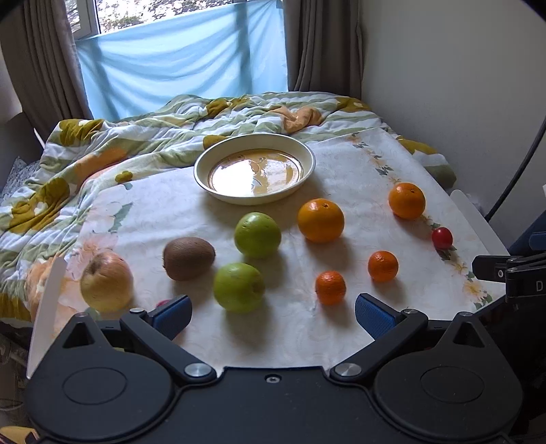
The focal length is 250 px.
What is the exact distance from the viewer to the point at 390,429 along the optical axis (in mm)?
39

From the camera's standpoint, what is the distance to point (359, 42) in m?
1.04

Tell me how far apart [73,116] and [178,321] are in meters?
1.65

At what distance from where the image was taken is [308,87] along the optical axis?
1333 millimetres

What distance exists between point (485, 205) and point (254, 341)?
0.89 metres

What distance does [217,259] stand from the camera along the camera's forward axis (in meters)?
0.31

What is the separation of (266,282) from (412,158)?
379mm

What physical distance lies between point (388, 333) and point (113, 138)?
104.7 centimetres

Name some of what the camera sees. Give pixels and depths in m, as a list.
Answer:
- plate (204, 161): 0.415 m

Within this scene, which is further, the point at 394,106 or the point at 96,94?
the point at 96,94

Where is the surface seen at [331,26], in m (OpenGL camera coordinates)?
(0.324, 1.190, -1.030)

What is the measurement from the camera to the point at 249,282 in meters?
0.24

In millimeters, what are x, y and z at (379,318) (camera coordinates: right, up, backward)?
(49, -37, -106)

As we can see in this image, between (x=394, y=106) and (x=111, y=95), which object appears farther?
(x=111, y=95)

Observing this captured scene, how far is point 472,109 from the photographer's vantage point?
1.915 feet

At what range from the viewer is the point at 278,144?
45.2cm

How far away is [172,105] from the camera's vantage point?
1123 mm
